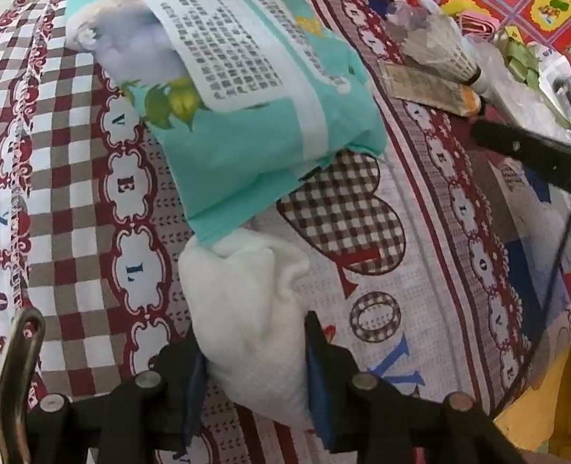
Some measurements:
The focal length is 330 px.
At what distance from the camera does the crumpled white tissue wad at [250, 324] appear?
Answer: Roughly 9.0 cm
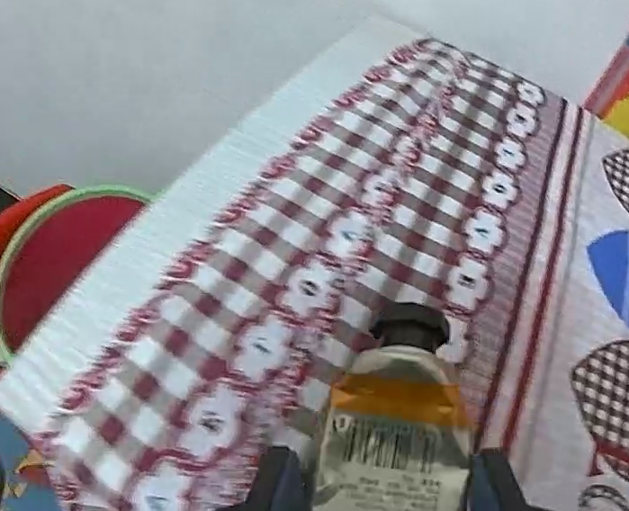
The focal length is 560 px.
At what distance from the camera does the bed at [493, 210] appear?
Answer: Roughly 30.4 cm
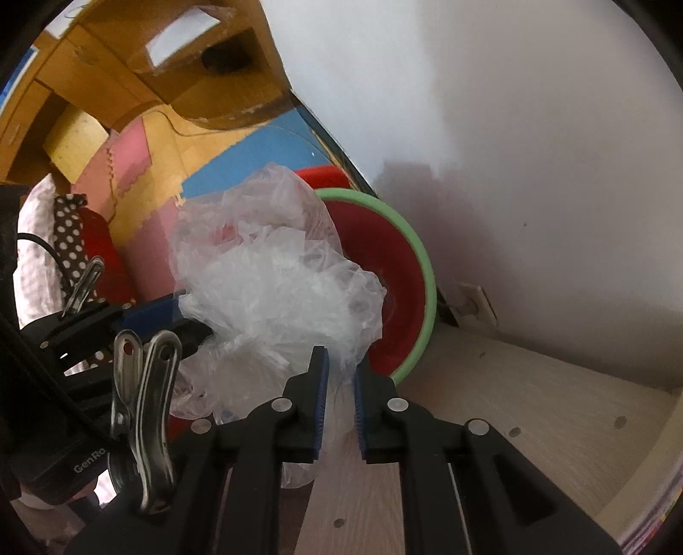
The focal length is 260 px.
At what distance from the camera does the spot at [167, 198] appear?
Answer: Roughly 84.3 cm
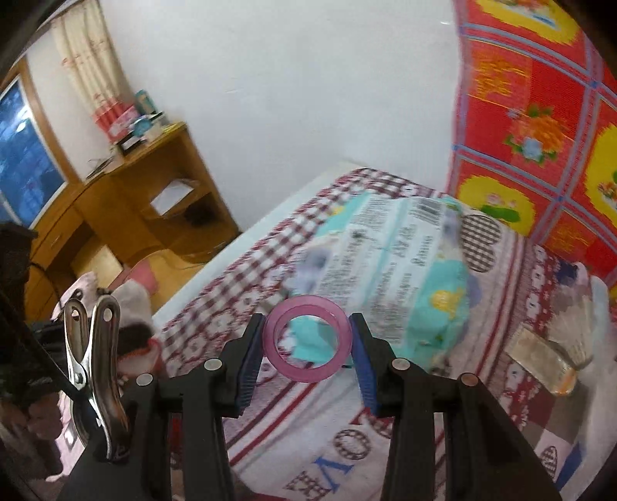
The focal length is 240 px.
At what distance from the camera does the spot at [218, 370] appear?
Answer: Roughly 7.2 cm
